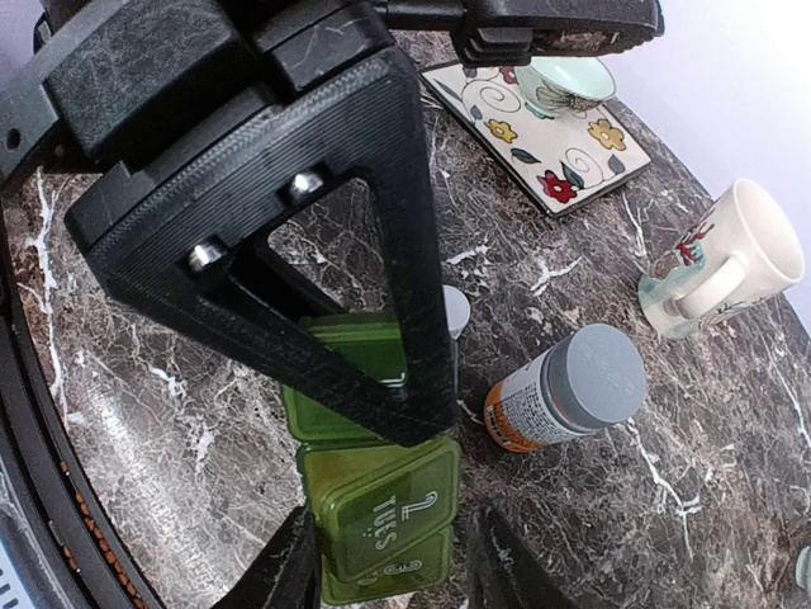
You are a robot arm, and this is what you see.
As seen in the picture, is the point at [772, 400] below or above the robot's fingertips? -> Above.
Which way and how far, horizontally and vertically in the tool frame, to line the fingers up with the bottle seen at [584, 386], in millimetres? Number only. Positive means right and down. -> [88, 27]
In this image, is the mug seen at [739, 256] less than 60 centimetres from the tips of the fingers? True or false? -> True.
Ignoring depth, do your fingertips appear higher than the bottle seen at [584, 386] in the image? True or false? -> False.
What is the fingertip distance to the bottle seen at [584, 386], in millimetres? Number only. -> 129
